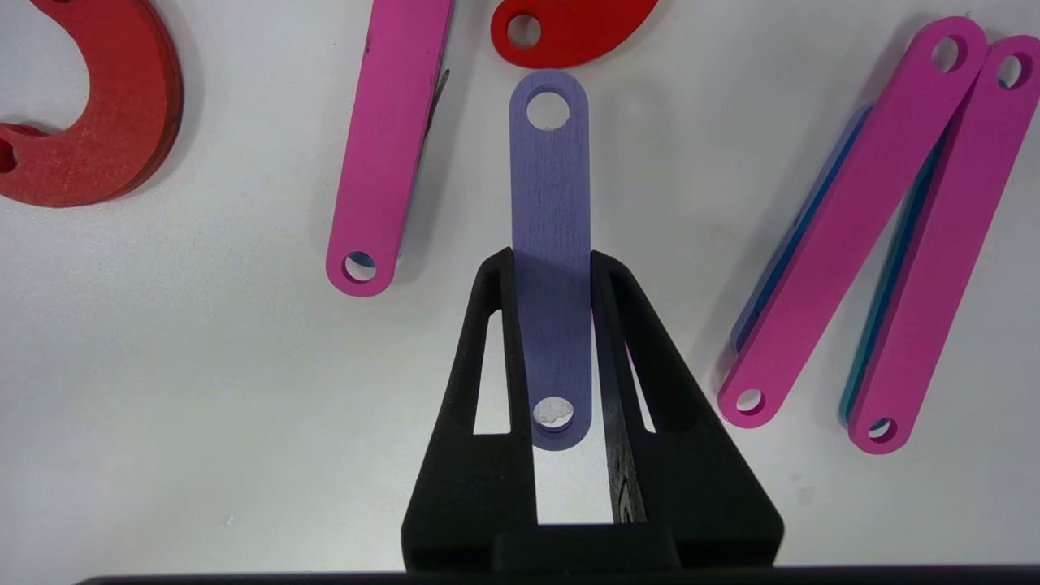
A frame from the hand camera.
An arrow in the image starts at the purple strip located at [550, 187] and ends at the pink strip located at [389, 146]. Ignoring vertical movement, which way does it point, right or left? left
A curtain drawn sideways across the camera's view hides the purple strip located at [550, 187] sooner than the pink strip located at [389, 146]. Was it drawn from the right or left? right
